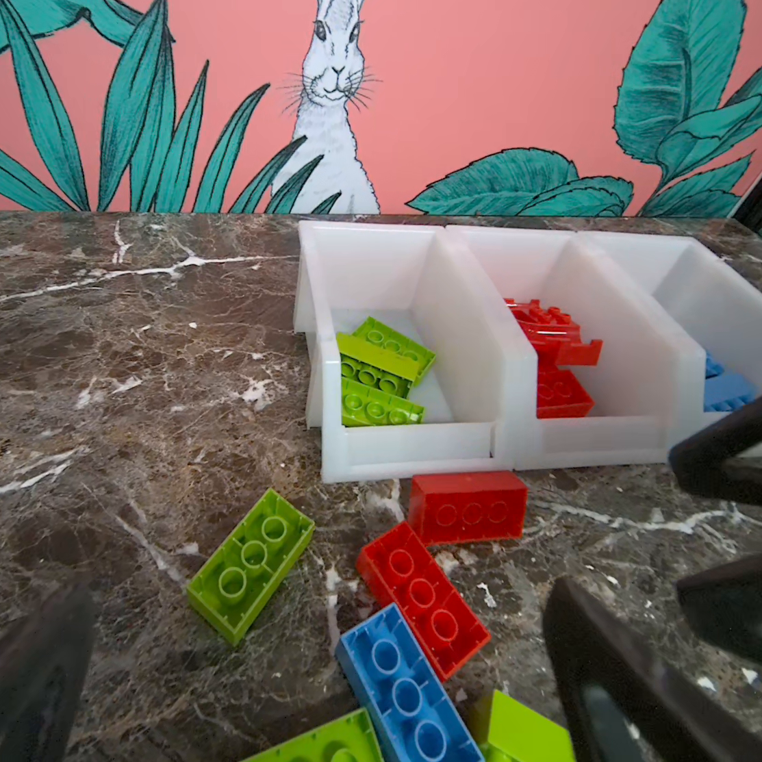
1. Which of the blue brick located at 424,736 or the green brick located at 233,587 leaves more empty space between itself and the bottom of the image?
The green brick.
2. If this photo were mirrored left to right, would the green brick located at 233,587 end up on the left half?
No.
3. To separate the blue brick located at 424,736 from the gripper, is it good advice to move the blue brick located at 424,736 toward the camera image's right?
Yes.
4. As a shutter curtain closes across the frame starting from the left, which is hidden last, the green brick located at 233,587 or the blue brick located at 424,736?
The blue brick.
